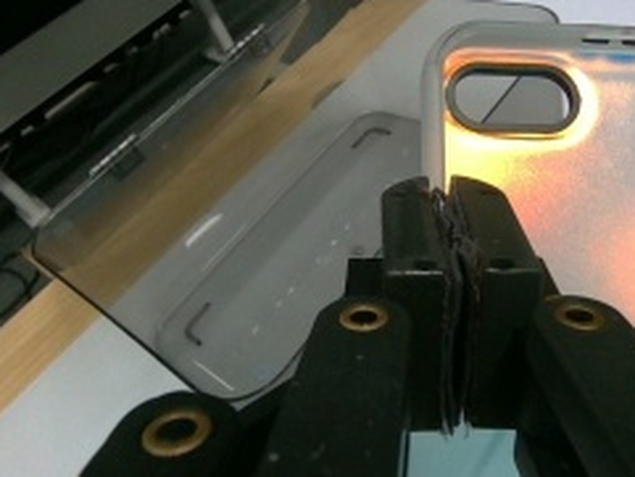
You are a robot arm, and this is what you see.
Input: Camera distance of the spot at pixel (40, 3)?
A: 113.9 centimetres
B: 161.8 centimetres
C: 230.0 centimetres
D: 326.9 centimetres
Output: B
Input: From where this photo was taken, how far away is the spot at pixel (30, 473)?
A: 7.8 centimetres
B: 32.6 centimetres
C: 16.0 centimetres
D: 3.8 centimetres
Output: B
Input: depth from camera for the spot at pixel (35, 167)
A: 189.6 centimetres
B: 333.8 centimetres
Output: A
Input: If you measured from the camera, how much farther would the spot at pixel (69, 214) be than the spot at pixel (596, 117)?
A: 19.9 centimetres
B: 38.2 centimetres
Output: A
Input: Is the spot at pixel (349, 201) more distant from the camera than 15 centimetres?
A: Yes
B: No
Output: A
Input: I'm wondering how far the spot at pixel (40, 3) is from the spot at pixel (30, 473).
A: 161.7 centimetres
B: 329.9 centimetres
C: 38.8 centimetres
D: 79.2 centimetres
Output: A
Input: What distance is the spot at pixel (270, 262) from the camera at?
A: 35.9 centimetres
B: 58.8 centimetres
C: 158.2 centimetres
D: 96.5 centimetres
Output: A
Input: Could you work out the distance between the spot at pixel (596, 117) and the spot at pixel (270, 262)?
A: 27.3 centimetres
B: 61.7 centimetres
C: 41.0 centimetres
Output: A
